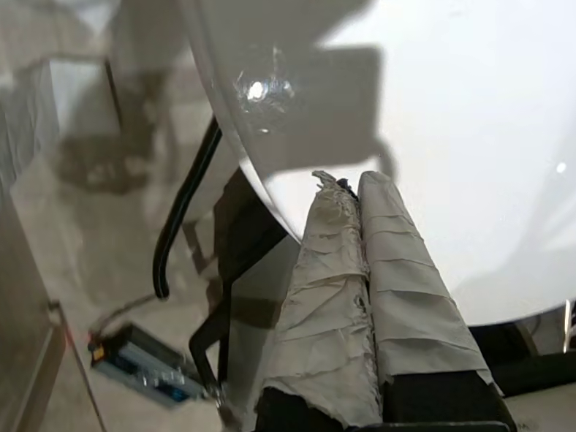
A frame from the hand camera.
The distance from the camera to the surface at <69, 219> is 788 millimeters.
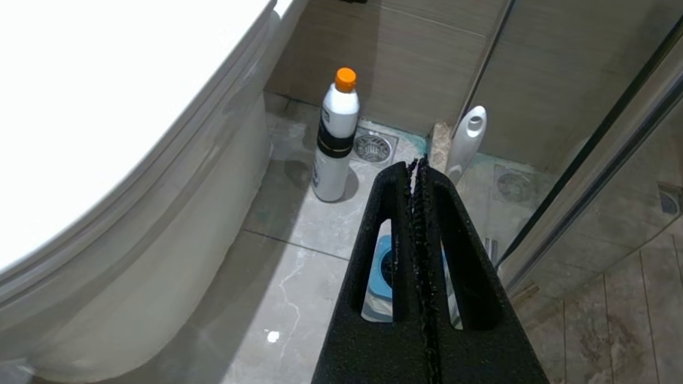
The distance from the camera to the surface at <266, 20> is 541 millimeters.
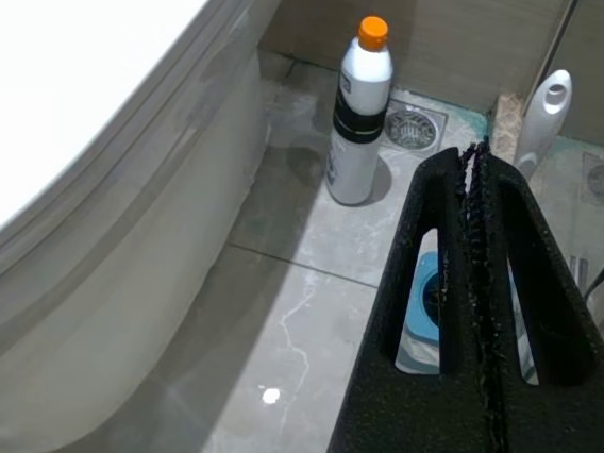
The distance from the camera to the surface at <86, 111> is 405 millimeters.
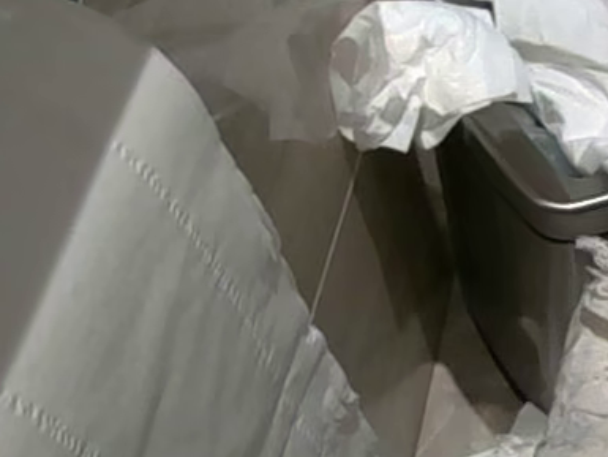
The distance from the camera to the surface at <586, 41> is 634 millimeters.
